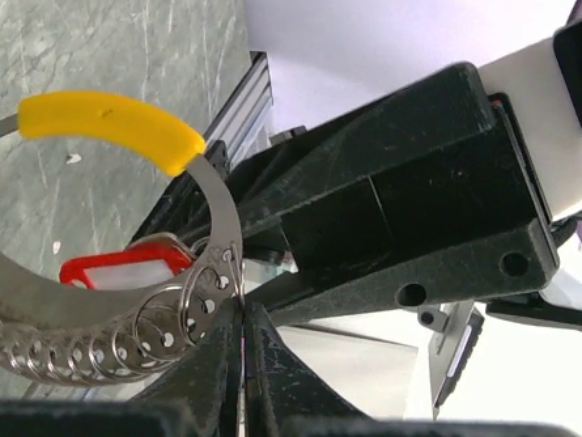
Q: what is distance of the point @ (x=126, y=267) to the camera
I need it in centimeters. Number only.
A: 15.5
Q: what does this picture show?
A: it's a close-up of a curved metal tool with a yellow sleeve and wire coils, next to a chunky black mechanical part.
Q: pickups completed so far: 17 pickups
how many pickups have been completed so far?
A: 17 pickups
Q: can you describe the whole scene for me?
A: a curved metal strip with a yellow sleeve and a row of wire coils arcs across the left side, close to a black gripper-like part. a red and white object sits just behind it, over a grey, streaky floor. there are large white surfaces on the right, and dark pointed fingers come in from the bottom edge.
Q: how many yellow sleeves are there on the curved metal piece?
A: there's one yellow sleeve in view.
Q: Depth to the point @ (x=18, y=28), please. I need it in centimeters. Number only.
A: 31.8
